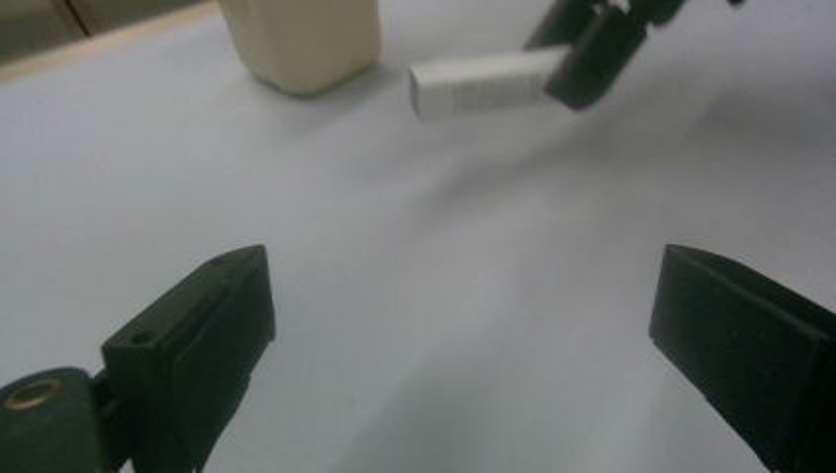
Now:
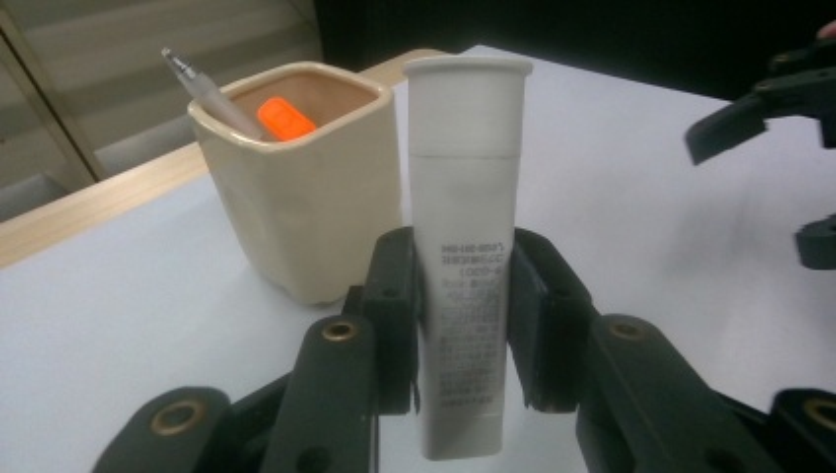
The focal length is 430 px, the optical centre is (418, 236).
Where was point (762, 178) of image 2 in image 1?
[744, 27]
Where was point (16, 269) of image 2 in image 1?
[50, 80]
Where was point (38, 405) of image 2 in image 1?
[71, 157]
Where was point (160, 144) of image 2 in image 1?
hidden
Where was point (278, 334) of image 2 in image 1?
[267, 120]
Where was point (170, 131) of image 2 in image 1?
hidden
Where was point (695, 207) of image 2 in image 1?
[668, 47]
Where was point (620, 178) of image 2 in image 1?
hidden
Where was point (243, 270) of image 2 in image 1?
[241, 82]
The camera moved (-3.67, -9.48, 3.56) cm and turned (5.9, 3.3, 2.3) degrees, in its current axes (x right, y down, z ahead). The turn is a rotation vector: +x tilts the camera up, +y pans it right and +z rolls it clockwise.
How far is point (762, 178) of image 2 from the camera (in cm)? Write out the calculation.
In image 1: (744, 27)
Lens distortion: small
Without the rotation = (744, 27) rotated by (-5.9, -3.3, -2.3) degrees = (687, 75)
Shift in y = 75 - 178 = -103 px
Pixels from centre = 75 - 236 = -161 px
Depth = (focal length * move down - pixels from centre * move ahead) / shift = (430 * (-9.48) - (-161) * 3.56) / (-103) = (-4076.4 - (-573.16)) / (-103) = -3503.24 / (-103) = 34.0 cm
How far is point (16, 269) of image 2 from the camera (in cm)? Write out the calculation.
In image 1: (50, 80)
Lens distortion: small
Without the rotation = (50, 80) rotated by (-5.9, -3.3, -2.3) degrees = (12, 137)
Shift in y = 137 - 269 = -132 px
Pixels from centre = 137 - 236 = -99 px
Depth = (focal length * move down - pixels from centre * move ahead) / shift = (430 * (-9.48) - (-99) * 3.56) / (-132) = (-4076.4 - (-352.44)) / (-132) = -3723.96 / (-132) = 28.2 cm
